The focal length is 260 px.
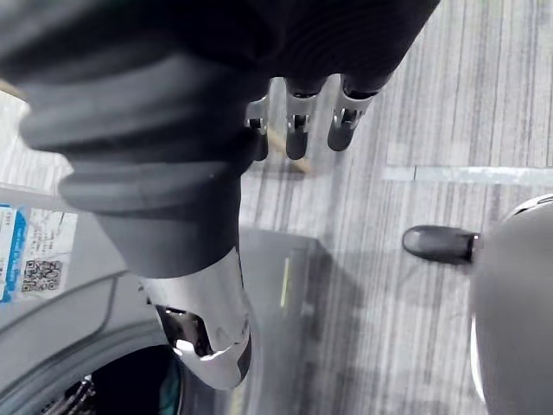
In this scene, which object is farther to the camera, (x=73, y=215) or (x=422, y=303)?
(x=422, y=303)

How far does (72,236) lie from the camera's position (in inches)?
7.90

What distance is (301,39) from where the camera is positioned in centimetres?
7.0

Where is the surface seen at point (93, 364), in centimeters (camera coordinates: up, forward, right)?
(-11.8, 20.8, -13.9)

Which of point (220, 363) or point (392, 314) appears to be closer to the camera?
point (220, 363)

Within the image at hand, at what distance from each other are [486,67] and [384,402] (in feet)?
2.357

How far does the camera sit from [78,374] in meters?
0.198

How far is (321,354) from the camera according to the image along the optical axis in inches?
23.75

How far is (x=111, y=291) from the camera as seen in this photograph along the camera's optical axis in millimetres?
216

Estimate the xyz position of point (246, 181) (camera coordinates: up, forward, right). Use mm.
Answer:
(102, 763, -65)

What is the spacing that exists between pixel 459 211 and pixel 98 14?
0.630 m

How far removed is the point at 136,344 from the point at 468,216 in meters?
0.594

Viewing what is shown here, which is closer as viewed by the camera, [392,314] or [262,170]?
[392,314]

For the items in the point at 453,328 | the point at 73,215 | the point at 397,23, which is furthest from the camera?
the point at 453,328

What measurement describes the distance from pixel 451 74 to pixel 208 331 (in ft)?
2.350

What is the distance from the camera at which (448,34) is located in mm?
570

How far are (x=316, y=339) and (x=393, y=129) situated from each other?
0.516 metres

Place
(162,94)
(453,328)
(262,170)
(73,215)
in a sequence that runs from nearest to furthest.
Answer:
(162,94) < (73,215) < (453,328) < (262,170)

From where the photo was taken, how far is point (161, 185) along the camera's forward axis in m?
0.054

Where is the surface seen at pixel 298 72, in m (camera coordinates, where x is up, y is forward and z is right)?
(0.047, 0.085, 0.010)

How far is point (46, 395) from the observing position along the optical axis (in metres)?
0.179

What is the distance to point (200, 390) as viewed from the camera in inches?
13.21

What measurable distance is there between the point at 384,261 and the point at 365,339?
0.568 ft
